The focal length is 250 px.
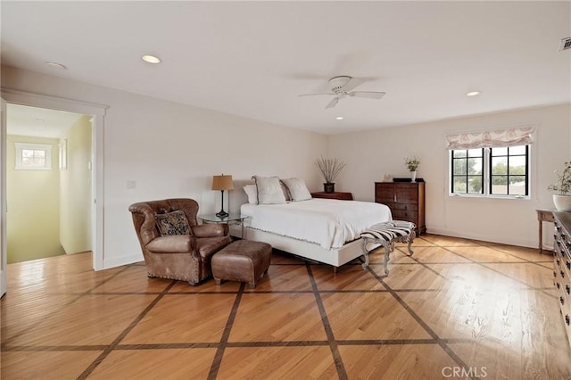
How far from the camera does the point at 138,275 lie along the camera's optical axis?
127 inches

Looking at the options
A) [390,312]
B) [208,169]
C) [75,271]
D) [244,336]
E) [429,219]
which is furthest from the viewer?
[429,219]

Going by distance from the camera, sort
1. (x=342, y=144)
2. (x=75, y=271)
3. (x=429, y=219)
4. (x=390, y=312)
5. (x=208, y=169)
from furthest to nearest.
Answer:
(x=342, y=144), (x=429, y=219), (x=208, y=169), (x=75, y=271), (x=390, y=312)

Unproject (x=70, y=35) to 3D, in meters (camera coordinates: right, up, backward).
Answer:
(-1.84, 1.32, -2.14)

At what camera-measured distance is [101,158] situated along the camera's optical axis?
3.36 m

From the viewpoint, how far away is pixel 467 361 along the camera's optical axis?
5.59 feet

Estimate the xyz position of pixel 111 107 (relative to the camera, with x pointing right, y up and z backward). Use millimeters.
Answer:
(-2386, 1135, -3443)

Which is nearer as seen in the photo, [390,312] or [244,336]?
[244,336]

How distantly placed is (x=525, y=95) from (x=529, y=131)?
111cm

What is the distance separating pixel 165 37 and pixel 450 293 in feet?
12.3

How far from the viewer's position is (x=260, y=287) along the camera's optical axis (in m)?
2.88

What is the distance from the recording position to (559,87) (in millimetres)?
3312

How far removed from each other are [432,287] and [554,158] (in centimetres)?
347

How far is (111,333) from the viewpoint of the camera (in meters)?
2.03

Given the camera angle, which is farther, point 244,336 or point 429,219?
point 429,219

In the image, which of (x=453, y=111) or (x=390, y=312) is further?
(x=453, y=111)

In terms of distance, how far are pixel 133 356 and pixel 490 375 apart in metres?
2.37

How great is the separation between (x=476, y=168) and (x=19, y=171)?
33.0 ft

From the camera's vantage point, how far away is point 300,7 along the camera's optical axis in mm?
1774

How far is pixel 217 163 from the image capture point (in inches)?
183

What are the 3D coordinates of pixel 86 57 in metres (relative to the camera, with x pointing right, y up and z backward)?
(-2.02, 1.35, -2.55)

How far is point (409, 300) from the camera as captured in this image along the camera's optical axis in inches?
101

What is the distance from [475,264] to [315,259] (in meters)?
2.32
